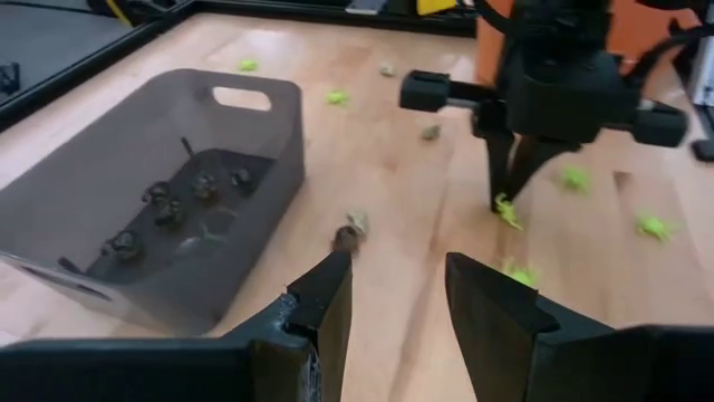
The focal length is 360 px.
Would panning the wrist camera slightly right bring the green spider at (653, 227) nearer the image centre?
=> yes
If a crop mistakenly cut the dark grey tray at (70, 204) out of the photo, which half was kept, right or left?
=> right
For someone facing the lens head-on, which arm, right or left, would have to reach across their body to touch the green spider?
=> right
Which side edge of the image is the dark grey tray at (70, 204) not close to, left or right?
=> right
